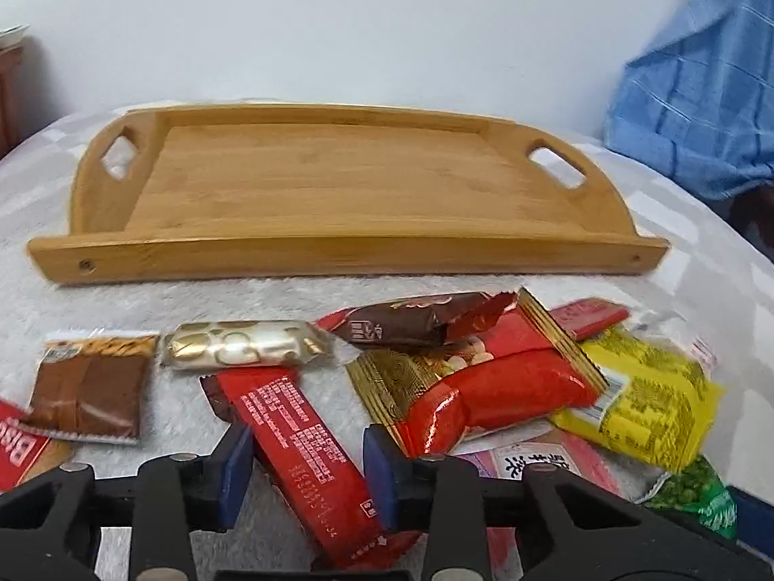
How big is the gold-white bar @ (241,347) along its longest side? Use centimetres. Approximately 7.3 centimetres
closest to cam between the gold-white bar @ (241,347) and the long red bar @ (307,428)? The long red bar
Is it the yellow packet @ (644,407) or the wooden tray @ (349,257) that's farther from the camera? The wooden tray
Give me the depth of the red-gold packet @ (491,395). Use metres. Approximately 0.166 metres
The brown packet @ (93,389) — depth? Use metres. Approximately 0.175 metres
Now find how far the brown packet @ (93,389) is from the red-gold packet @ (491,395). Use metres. Approximately 0.145 metres
